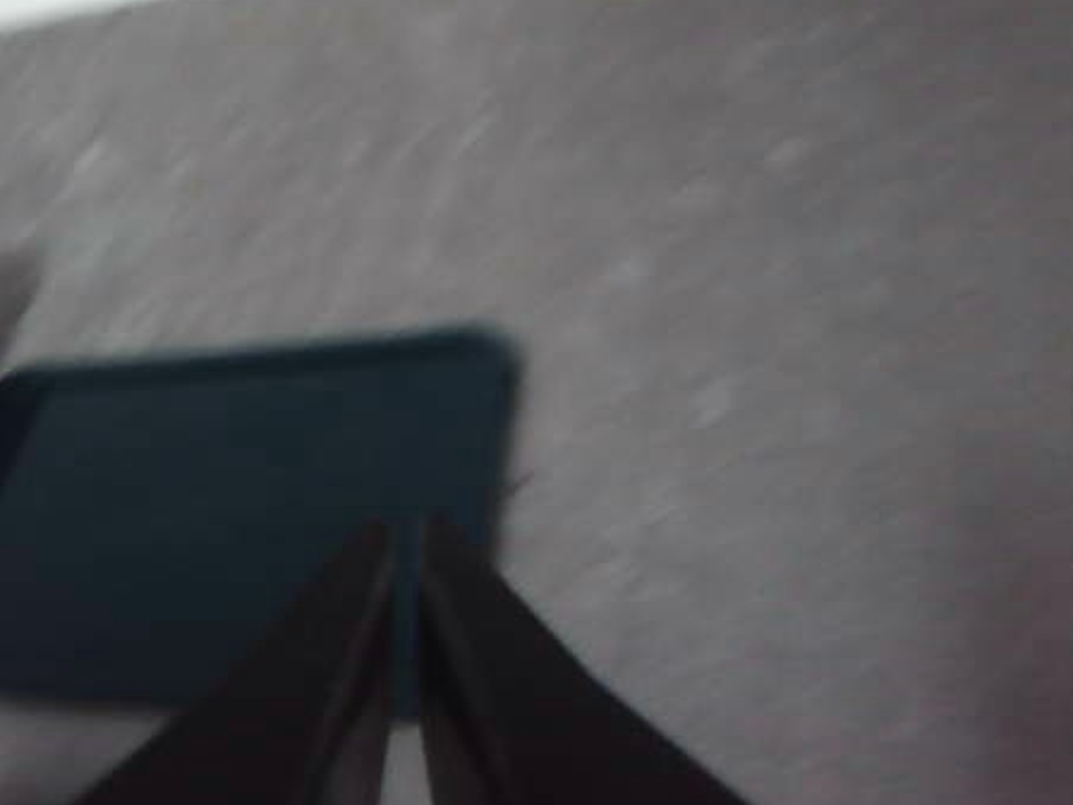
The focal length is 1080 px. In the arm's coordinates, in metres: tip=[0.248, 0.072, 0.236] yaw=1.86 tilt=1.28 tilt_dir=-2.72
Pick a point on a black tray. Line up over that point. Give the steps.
Black tray: pixel (216, 497)
Where the gripper would land: below the image
Error right in the image: about -0.160 m
Error up in the image: about 0.203 m
Image right, in the arm's axes = (cos(yaw), sin(yaw)) = (cos(1.86), sin(1.86)) = (-0.285, 0.958)
Image up, in the arm's axes = (-sin(yaw), cos(yaw)) = (-0.958, -0.285)
Move = error right * image right + error up * image up = -0.160 * (-0.285, 0.958) + 0.203 * (-0.958, -0.285) = (-0.149, -0.211) m
Goal = tip + move = (0.248, 0.072) + (-0.149, -0.211) = (0.099, -0.139) m
Length of the move = sqrt((-0.149)^2 + (-0.211)^2) = 0.258 m
Lined up before the move (within 0.02 m)? 0.258 >= 0.02, so no
